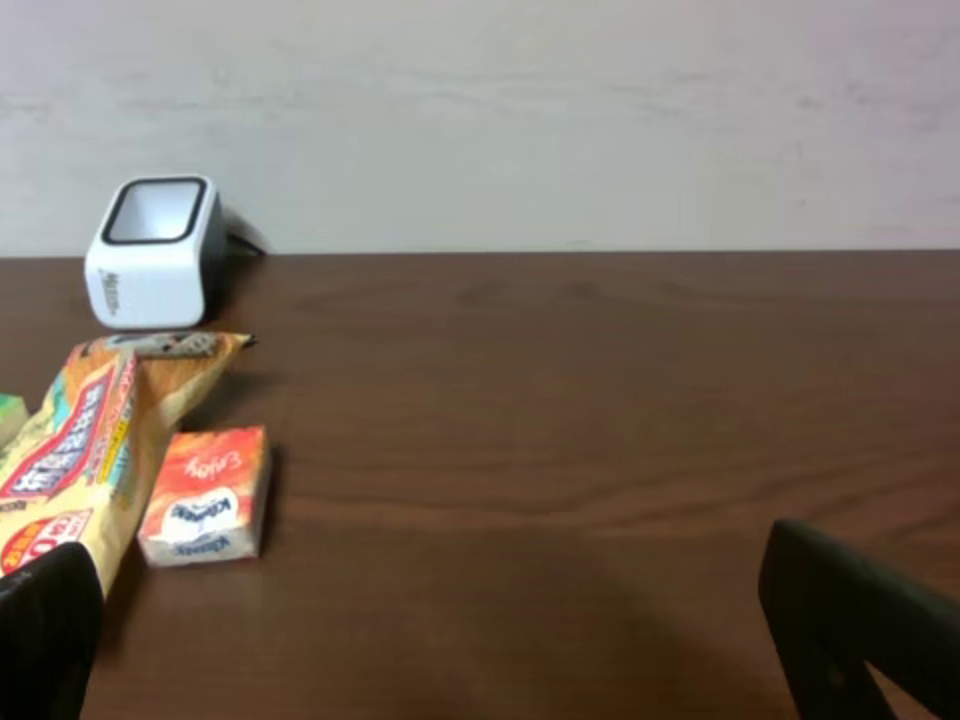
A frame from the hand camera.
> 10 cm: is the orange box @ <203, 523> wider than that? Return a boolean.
false
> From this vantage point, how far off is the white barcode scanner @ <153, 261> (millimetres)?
around 479 mm
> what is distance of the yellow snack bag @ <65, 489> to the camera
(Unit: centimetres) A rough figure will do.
around 30 cm
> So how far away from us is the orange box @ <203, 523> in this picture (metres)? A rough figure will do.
around 0.29 m
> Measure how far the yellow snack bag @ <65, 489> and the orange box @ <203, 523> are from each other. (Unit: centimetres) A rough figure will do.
around 7 cm
